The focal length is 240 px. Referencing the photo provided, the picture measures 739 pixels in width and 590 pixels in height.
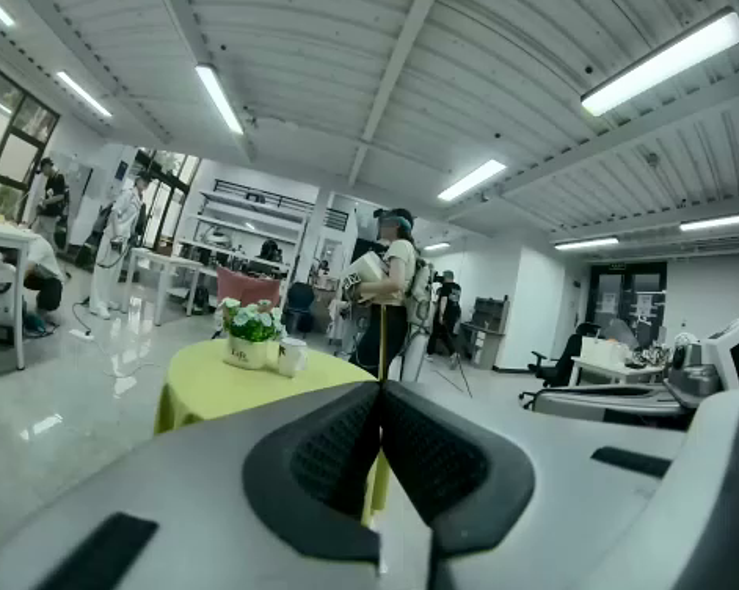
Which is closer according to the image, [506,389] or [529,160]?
[529,160]

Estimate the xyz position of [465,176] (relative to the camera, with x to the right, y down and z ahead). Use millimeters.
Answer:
(1191, -1457, 2591)

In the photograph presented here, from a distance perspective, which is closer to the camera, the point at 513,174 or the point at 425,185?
the point at 513,174

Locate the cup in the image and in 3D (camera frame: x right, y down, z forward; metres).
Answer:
[291,358], at (-0.222, 0.183, 0.660)

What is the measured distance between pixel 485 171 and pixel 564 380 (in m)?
2.671

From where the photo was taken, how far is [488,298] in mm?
4766

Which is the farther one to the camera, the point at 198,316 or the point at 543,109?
the point at 198,316

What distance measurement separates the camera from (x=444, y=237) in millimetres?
5132

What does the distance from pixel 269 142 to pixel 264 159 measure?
2.203 feet

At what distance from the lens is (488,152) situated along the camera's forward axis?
100.06 inches

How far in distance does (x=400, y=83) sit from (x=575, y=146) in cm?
211.4

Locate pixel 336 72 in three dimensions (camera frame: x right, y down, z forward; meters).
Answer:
(-0.364, -2.271, 1.830)

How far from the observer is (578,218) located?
10.936ft

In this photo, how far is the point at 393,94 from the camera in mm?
2005

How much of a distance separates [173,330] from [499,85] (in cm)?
438.1

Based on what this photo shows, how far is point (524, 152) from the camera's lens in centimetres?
230.4

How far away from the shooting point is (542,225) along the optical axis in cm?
405.6

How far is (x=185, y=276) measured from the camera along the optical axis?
3.840 meters
